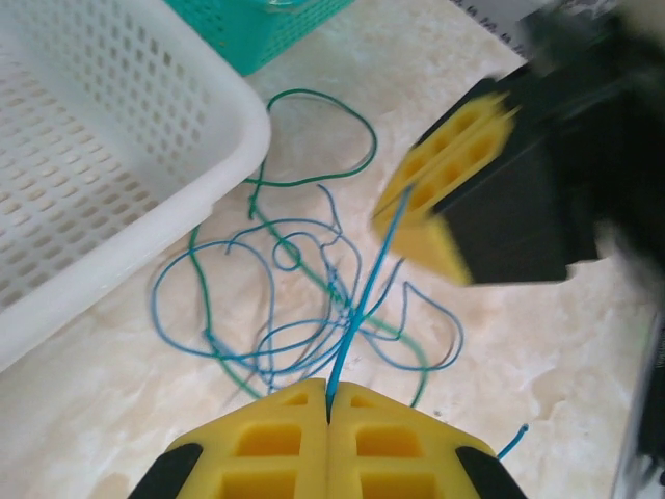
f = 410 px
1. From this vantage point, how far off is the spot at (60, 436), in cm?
21.6 cm.
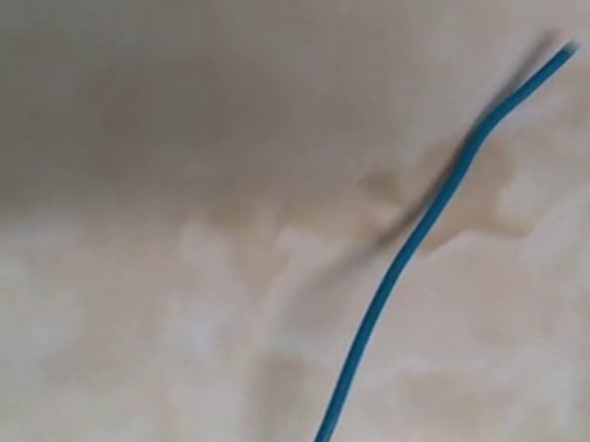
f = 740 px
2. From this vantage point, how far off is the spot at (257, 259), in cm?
16.5 cm.
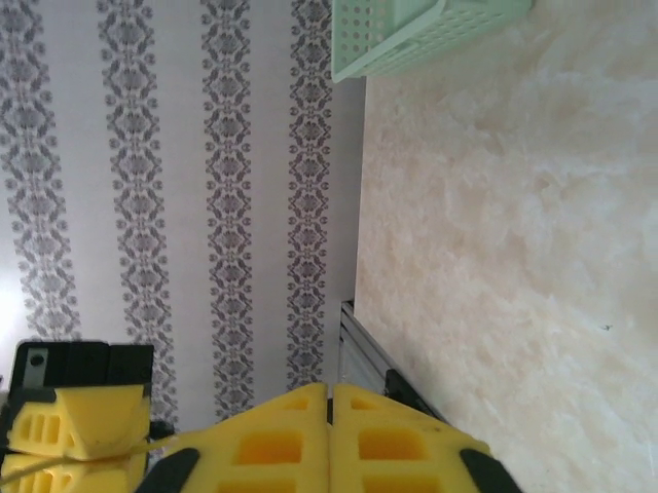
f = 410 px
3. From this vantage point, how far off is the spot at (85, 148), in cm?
57.5 cm.
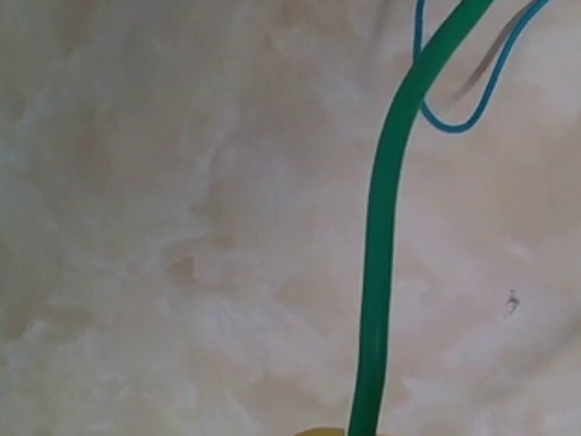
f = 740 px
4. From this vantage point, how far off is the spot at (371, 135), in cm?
20.3 cm.
